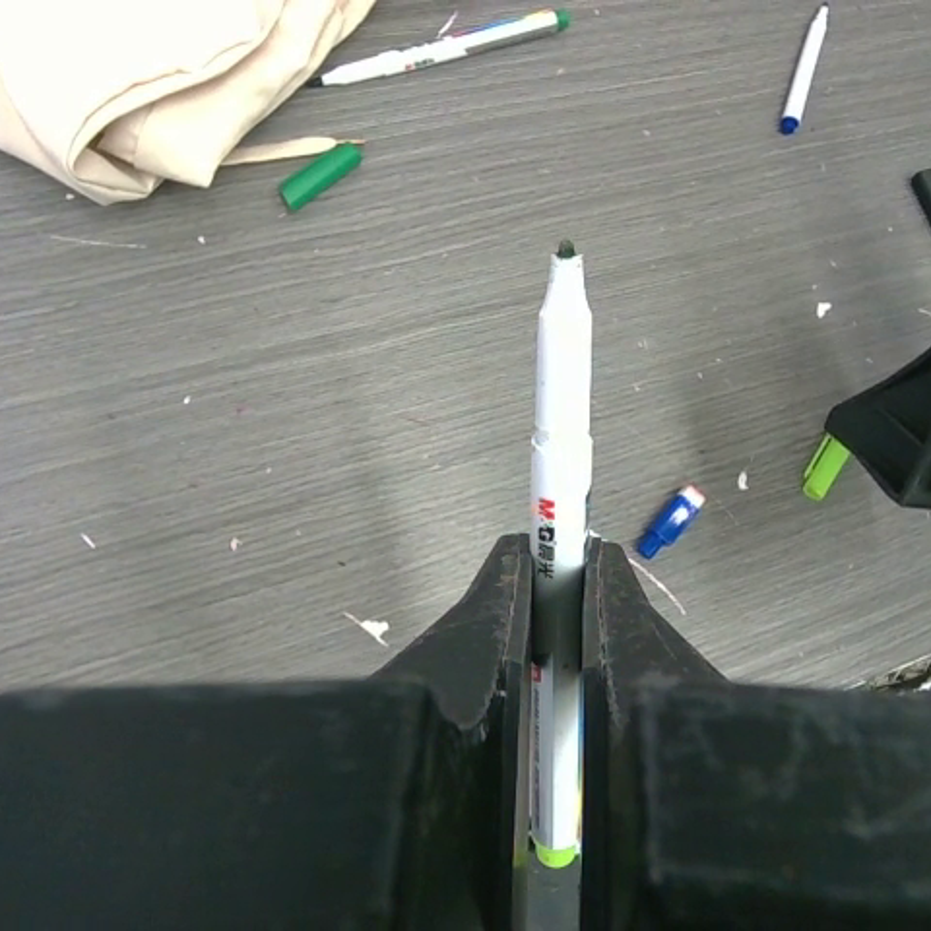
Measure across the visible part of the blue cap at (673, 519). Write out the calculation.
True size ≈ 4.1 cm
Opposite edges: (641, 556), (699, 491)
Size in pixels = √((699 − 641)² + (556 − 491)²) = 87 px
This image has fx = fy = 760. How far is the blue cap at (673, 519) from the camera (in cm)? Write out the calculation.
Depth = focal length × true size / size in pixels = 760 × 4.1 / 87 = 35.8 cm
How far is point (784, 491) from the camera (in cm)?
38.5
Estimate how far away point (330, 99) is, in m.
0.356
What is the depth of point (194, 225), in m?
0.335
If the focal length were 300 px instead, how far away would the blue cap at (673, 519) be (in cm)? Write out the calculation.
Depth = focal length × true size / size in pixels = 300 × 4.1 / 87 = 14.1 cm
